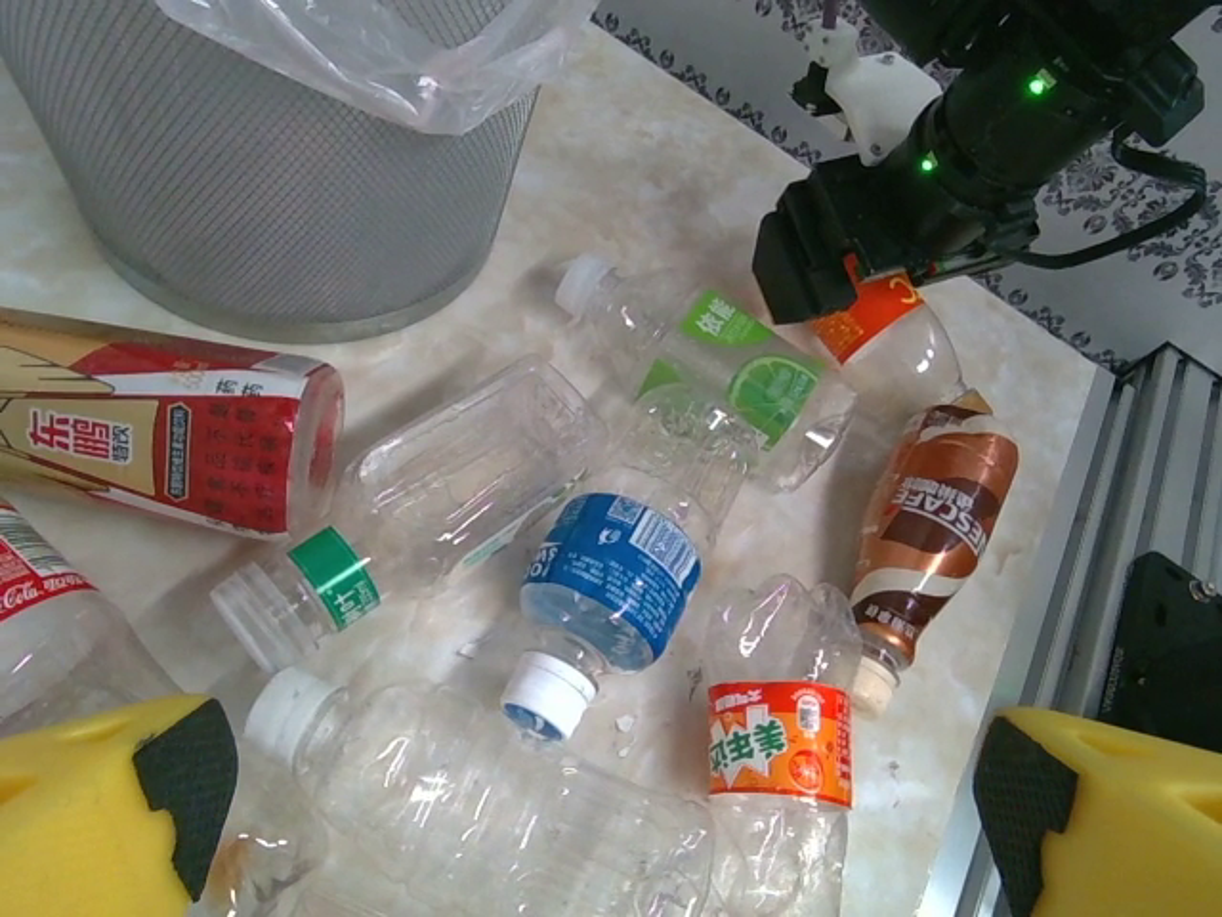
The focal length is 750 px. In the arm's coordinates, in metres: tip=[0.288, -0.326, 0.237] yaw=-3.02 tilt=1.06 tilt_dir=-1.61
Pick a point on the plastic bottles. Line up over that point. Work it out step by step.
Plastic bottles: at (611, 572)
Going straight down, the gripper lands at: (448, 867)
Offset right in the picture ≈ 0.046 m
Offset up in the picture ≈ 0.099 m
Picture right, in the arm's axes = (cos(yaw), sin(yaw)) = (cos(-3.02), sin(-3.02)) = (-0.993, -0.121)
Picture up, in the arm's axes = (-sin(yaw), cos(yaw)) = (0.121, -0.993)
Move = offset right · picture right + offset up · picture up = 0.046 · (-0.993, -0.121) + 0.099 · (0.121, -0.993) = (-0.034, -0.104) m
New position = tip + move = (0.288, -0.326) + (-0.034, -0.104) = (0.254, -0.430) m
Distance to move = √((-0.034)² + (-0.104)²) = 0.109 m
Already lined up (within 0.02 m)? 0.109 ≥ 0.02, so no
